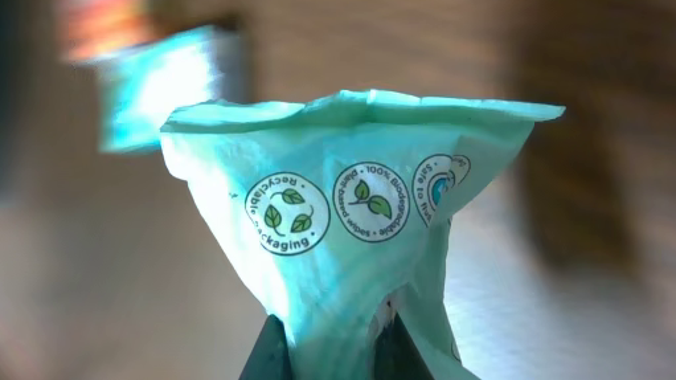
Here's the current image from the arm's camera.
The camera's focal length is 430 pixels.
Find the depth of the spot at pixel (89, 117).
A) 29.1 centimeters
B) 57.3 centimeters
A) 29.1 centimeters

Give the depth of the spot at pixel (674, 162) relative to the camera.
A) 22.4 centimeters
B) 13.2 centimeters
B) 13.2 centimeters

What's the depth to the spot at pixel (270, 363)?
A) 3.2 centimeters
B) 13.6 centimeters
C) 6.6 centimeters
C) 6.6 centimeters

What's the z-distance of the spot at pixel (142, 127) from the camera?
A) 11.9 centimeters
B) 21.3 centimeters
B) 21.3 centimeters

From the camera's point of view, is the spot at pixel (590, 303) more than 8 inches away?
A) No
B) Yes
A) No

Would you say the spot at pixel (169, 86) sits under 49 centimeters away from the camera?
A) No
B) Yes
B) Yes

